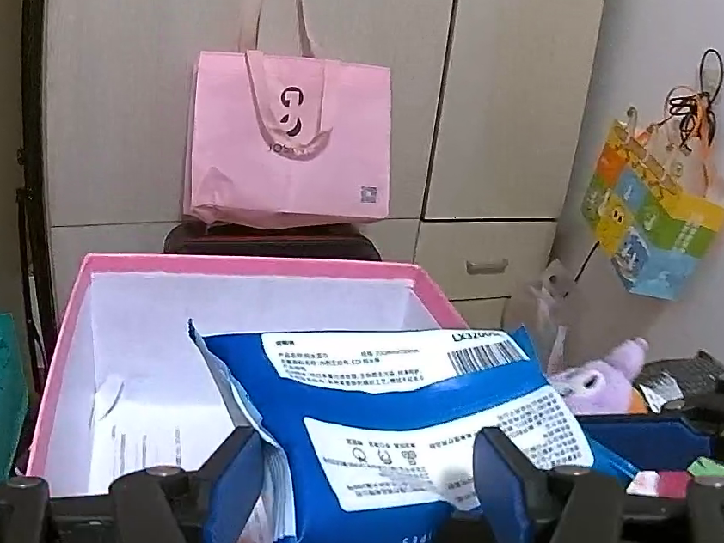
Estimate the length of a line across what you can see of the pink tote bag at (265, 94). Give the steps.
True size ≈ 31.2 cm
Edges: (193, 91), (389, 100)
Size in the image = √((389 - 193)² + (100 - 91)²) = 196 px
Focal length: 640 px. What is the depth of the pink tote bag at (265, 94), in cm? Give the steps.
Distance from the camera = focal length · true size / size in the image = 640 · 31.2 / 196 = 101.9 cm
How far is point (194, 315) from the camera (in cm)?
38.3
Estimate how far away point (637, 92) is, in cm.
113.5
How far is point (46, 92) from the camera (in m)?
0.910
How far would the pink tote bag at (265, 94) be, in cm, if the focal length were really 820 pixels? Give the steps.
Distance from the camera = focal length · true size / size in the image = 820 · 31.2 / 196 = 130.5 cm
